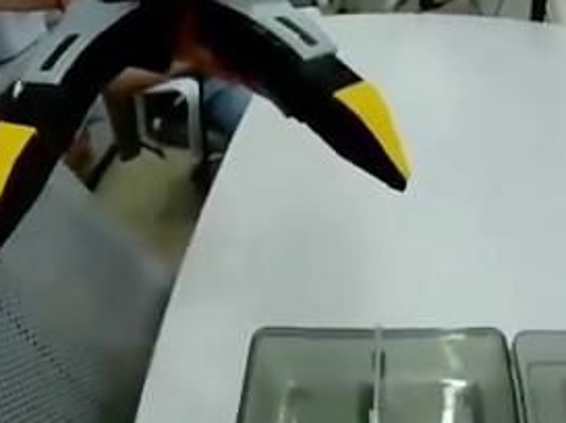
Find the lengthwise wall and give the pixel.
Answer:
[376,397]

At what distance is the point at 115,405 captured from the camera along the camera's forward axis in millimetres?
241

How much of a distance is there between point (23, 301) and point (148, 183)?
1552 mm

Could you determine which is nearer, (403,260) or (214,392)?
(214,392)

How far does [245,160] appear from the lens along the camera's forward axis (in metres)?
0.387

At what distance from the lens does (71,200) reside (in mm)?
250

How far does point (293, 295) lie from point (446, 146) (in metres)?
0.193

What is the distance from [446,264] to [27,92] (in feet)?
0.810

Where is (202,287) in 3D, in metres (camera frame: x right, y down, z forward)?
(-0.054, 0.048, 0.285)

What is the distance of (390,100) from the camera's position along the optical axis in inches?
16.90

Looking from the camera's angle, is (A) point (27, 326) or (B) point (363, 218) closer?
(A) point (27, 326)

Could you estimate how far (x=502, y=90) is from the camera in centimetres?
42.5

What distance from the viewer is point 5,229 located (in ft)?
0.434

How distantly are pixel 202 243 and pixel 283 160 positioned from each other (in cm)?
10.6

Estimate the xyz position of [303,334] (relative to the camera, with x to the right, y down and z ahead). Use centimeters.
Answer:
(0.9, 5.4, 19.0)

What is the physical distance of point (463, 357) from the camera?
0.592ft

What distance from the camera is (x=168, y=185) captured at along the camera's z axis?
1.651m

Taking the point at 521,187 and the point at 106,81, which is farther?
the point at 521,187
